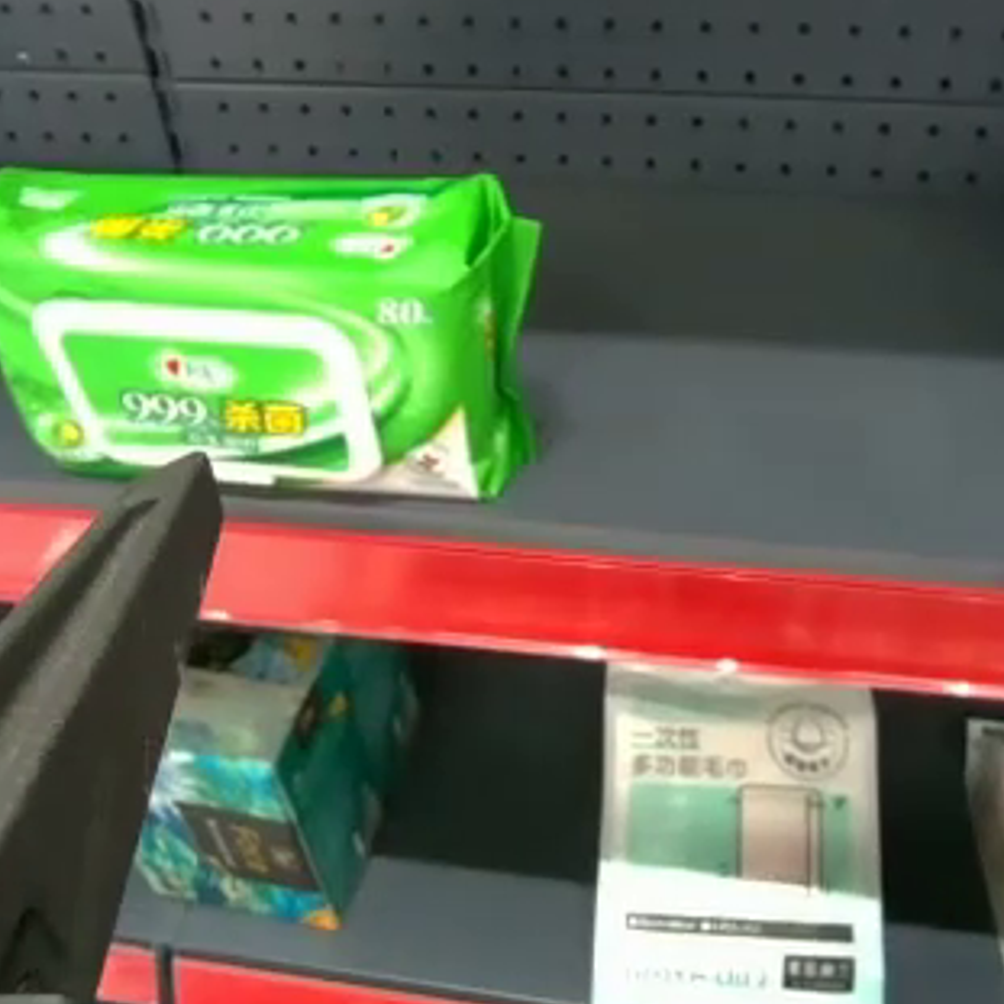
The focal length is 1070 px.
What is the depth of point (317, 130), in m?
0.611
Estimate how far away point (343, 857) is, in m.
0.693
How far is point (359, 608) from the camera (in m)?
0.401
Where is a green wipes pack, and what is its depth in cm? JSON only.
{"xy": [237, 330], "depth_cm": 34.6}
